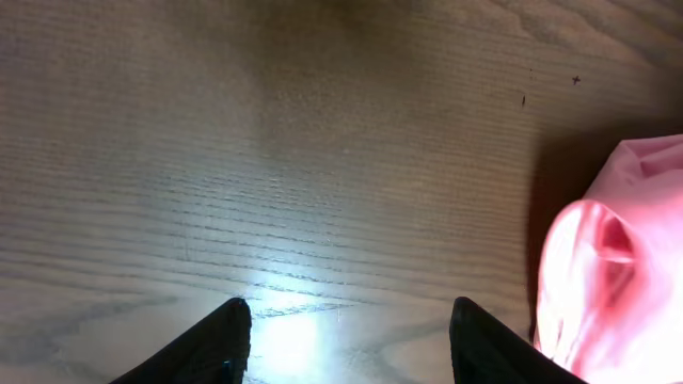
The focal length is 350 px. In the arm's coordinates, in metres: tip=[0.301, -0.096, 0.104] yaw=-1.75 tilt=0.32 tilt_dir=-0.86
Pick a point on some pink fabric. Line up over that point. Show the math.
Pink fabric: at (610, 292)
Going straight down, the gripper lands at: (302, 210)
Offset right in the picture ≈ 0.205 m
Offset up in the picture ≈ -0.060 m
Picture right, in the arm's axes = (cos(yaw), sin(yaw)) = (cos(-1.75), sin(-1.75)) = (-0.178, -0.984)
Picture up, in the arm's axes = (-sin(yaw), cos(yaw)) = (0.984, -0.178)
Move = offset right * picture right + offset up * picture up = 0.205 * (-0.178, -0.984) + (-0.060) * (0.984, -0.178) = (-0.096, -0.191) m
Goal = tip + move = (0.301, -0.096) + (-0.096, -0.191) = (0.205, -0.287) m
Length of the move = sqrt((-0.096)^2 + (-0.191)^2) = 0.214 m
Lined up before moving (within 0.02 m)? 0.214 >= 0.02, so no
